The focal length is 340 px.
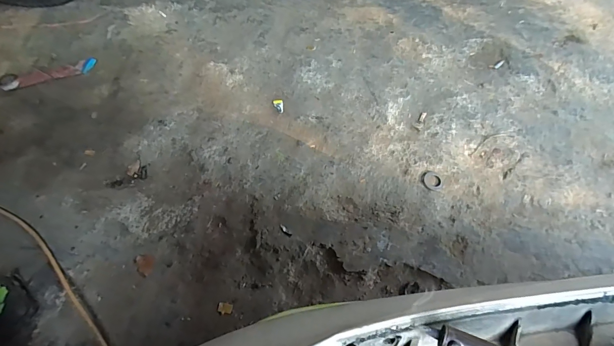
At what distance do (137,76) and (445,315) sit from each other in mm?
1045

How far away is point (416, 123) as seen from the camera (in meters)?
0.839

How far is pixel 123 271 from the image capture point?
0.684 m

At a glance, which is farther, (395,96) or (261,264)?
(395,96)

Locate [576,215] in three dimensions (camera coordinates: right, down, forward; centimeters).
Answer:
(53.8, 8.4, 68.4)

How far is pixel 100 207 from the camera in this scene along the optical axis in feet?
2.405

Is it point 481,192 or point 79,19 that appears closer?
point 481,192

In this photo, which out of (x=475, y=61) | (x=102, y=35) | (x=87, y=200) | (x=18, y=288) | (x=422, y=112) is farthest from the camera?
(x=102, y=35)

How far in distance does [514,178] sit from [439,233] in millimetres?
223

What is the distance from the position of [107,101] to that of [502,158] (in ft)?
3.318

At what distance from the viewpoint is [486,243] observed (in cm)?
65.4

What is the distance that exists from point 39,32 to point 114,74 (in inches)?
13.00

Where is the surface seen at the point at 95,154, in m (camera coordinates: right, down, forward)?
(-0.518, -0.046, 0.840)

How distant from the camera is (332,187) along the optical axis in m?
0.757

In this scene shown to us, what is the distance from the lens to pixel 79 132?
34.42 inches

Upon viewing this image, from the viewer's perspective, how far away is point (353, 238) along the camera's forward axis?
2.208 ft

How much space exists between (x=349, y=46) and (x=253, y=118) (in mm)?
361

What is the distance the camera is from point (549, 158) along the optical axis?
757 millimetres

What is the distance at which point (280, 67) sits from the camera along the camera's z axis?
0.978 metres

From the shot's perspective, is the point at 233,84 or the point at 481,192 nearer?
the point at 481,192

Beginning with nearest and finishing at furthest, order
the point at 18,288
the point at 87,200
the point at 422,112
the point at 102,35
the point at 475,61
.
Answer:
the point at 18,288
the point at 87,200
the point at 422,112
the point at 475,61
the point at 102,35

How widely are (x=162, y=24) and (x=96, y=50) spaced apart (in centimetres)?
21.2

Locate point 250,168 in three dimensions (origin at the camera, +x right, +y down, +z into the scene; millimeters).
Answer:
(-130, -10, 787)
